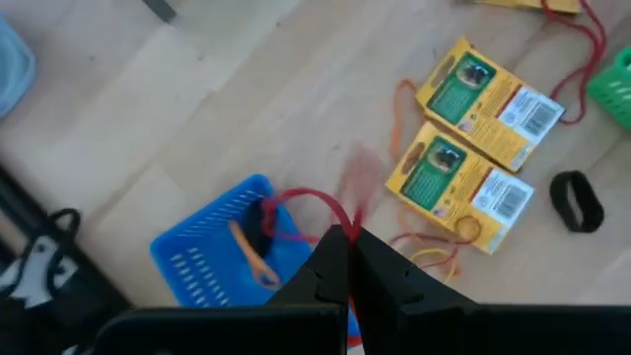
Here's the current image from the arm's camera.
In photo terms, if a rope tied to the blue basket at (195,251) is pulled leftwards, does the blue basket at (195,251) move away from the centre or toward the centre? Away from the centre
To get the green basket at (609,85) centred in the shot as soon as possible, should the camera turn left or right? Right
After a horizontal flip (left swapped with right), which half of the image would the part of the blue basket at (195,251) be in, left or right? Right
